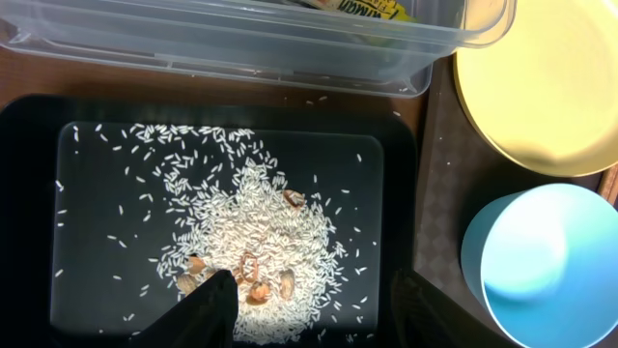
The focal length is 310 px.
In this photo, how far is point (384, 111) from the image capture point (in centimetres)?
25.4

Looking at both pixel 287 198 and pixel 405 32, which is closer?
pixel 405 32

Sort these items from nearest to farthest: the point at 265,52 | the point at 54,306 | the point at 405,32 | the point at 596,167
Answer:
the point at 405,32 < the point at 265,52 < the point at 54,306 < the point at 596,167

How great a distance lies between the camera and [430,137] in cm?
25.7

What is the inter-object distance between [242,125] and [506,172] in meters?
0.223

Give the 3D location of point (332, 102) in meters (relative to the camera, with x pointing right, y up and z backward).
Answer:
(0.017, 0.057, -0.251)

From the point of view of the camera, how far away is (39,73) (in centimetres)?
22.9

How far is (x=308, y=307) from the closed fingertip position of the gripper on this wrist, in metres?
0.167

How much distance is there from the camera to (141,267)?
0.234m

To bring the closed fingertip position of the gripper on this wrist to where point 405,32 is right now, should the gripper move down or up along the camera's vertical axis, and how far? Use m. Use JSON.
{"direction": "up", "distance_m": 0.103}

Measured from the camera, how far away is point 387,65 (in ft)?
0.686

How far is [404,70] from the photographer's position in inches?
8.80

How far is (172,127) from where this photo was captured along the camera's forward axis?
0.782 ft

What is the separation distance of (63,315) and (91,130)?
139 mm

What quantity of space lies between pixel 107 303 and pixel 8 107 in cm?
14.7

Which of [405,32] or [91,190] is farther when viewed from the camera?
[91,190]

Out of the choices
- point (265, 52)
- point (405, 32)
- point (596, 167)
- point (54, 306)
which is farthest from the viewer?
point (596, 167)

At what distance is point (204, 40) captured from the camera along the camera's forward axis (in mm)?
196

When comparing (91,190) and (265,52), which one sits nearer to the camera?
(265,52)

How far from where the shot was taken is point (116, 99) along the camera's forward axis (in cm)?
23.4

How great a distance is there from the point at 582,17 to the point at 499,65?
90 mm

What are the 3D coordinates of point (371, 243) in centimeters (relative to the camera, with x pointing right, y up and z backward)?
(4.8, -5.5, -25.3)

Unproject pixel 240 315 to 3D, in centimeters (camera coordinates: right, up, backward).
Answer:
(-5.5, -10.8, -24.1)

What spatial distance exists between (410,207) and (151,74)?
0.219 m

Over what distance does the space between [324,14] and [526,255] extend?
25.9 cm

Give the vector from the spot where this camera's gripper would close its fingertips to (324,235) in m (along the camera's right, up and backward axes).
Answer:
(0.011, -0.014, -0.153)

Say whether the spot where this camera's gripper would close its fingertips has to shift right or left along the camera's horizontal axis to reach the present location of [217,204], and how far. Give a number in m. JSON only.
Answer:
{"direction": "left", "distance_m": 0.071}
